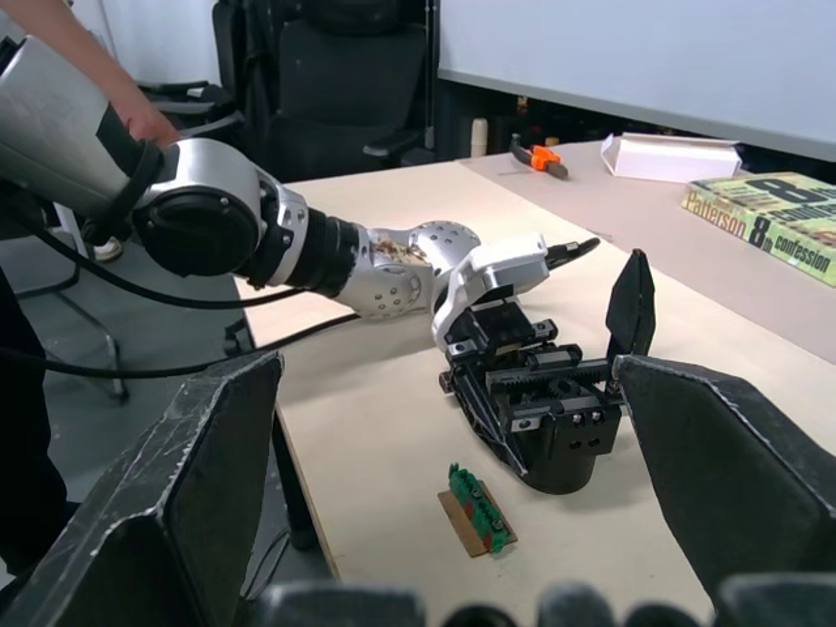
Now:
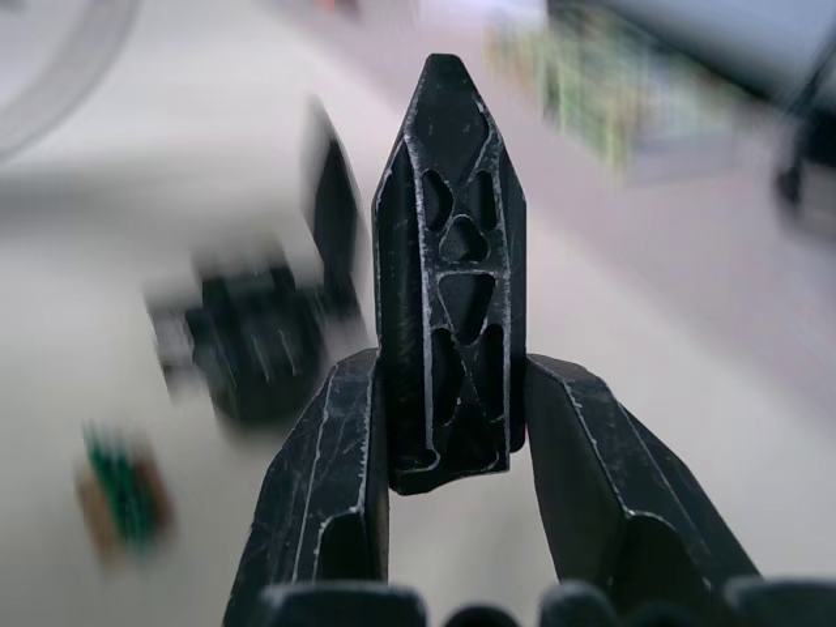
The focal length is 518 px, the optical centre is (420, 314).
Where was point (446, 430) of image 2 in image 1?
moved
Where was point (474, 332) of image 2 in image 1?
moved
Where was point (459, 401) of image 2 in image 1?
moved
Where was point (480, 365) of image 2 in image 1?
moved
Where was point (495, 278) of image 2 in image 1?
moved
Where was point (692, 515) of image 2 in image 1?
on the gripper
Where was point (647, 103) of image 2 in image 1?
out of view
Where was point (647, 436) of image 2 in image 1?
on the gripper
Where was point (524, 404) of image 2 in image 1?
on the gripper
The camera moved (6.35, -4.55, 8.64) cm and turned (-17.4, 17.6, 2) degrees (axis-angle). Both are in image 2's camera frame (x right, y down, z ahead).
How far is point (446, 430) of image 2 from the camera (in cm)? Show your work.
Same point in image 1: it moved, so can't triangulate
Estimated depth ≈ 8.5 cm
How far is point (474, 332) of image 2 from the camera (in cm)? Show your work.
Same point in image 1: it moved, so can't triangulate
Estimated depth ≈ 8.5 cm
